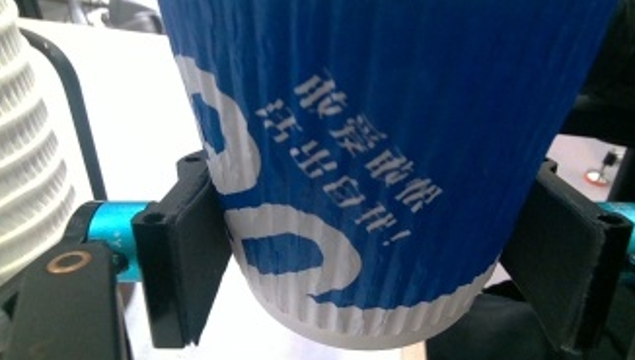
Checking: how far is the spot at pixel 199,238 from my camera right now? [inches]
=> 3.1
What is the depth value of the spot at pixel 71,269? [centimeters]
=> 6.4
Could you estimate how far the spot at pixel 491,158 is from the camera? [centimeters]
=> 5.9
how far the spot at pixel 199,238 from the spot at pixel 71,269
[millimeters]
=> 22
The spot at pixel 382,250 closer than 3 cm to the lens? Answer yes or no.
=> no
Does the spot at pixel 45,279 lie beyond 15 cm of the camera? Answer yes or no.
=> no
